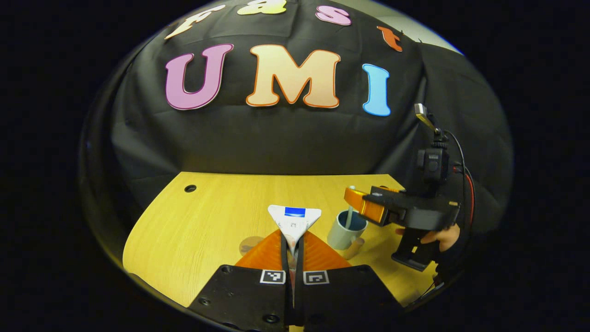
(1) what is distance between the surface at (221, 185) and the surface at (309, 145)
Don't use digits.
Solution: four hundred four millimetres
(2) Compute the depth of the surface at (355, 132) in camera coordinates. Don't use digits.
Solution: five hundred ninety-two millimetres
(3) I'd like the distance from the camera to the surface at (336, 81). Don't use digits.
Solution: four hundred seventy-eight millimetres
(4) What's the distance to the surface at (309, 145) from the camera position? Don't use digits.
Solution: six hundred seven millimetres
(5) Checking: how far is the surface at (290, 73) from the surface at (382, 170)? Don't use digits.
Solution: seven hundred twenty-eight millimetres
(6) What's the camera depth reading for the surface at (221, 185)? Don't use digits.
Solution: five hundred twenty-eight millimetres
(7) I'd like the distance from the camera to the surface at (382, 170). Don't use digits.
Solution: seven hundred thirty-six millimetres
